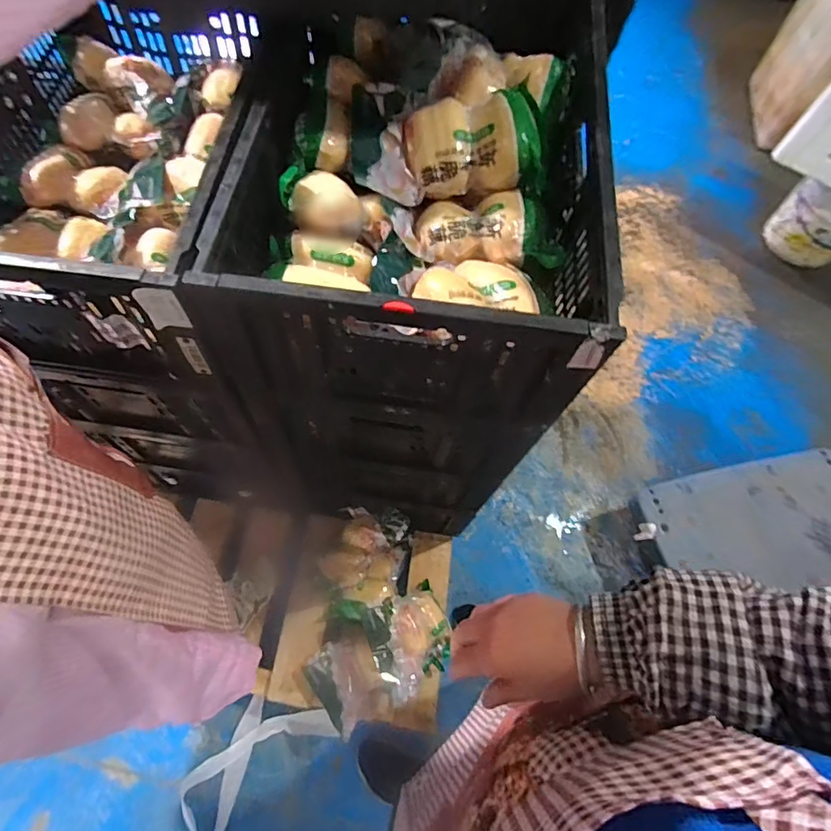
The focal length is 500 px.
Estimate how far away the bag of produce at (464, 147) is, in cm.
61.5
